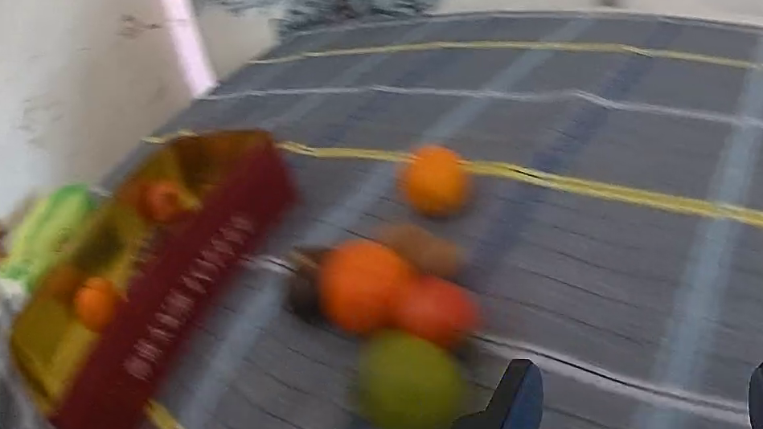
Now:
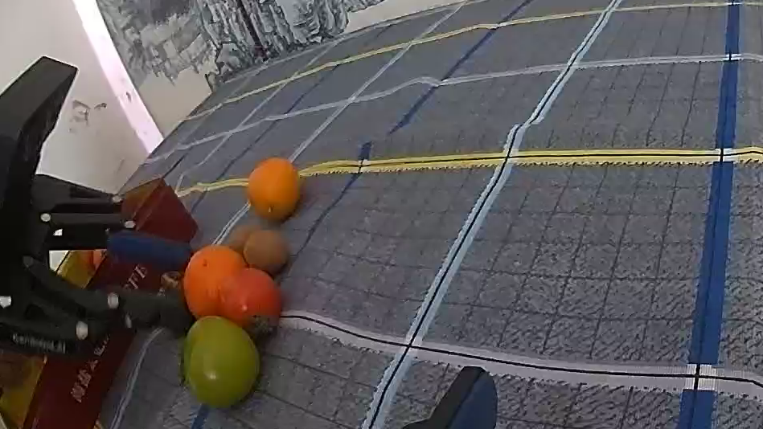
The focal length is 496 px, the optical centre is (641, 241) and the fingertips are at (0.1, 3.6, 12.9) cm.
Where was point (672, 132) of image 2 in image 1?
out of view
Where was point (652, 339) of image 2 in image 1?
out of view
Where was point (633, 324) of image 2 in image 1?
out of view
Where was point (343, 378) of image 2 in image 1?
[586, 420]
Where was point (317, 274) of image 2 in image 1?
[524, 298]
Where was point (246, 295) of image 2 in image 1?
[448, 311]
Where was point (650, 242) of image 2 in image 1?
out of view
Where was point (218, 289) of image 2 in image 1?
[391, 297]
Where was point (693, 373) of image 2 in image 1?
out of view
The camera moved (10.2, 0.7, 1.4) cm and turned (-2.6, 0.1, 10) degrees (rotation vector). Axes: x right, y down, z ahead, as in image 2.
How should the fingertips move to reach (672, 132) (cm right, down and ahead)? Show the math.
Match in image 1: out of view, so can't triangulate
Estimated depth ≈ 23.5 cm
Right of the camera = (x - centre x) * depth / focal length = (672 - 641) * 23.5 / 496 = 1.5 cm
Down from the camera = (y - centre y) * depth / focal length = (132 - 241) * 23.5 / 496 = -5.2 cm
Offset = (right, down, depth) - fingertips = (1.5, -5.2, 23.5) - (0.1, 3.6, 12.9) = (1.4, -8.8, 10.6) cm
Would the fingertips close on that exact spot? no
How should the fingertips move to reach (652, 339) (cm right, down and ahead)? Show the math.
Match in image 1: out of view, so can't triangulate
Estimated depth ≈ 15.3 cm
Right of the camera = (x - centre x) * depth / focal length = (652 - 641) * 15.3 / 496 = 0.3 cm
Down from the camera = (y - centre y) * depth / focal length = (339 - 241) * 15.3 / 496 = 3.0 cm
Offset = (right, down, depth) - fingertips = (0.3, 3.0, 15.3) - (0.1, 3.6, 12.9) = (0.2, -0.6, 2.4) cm
Would the fingertips close on that exact spot? no
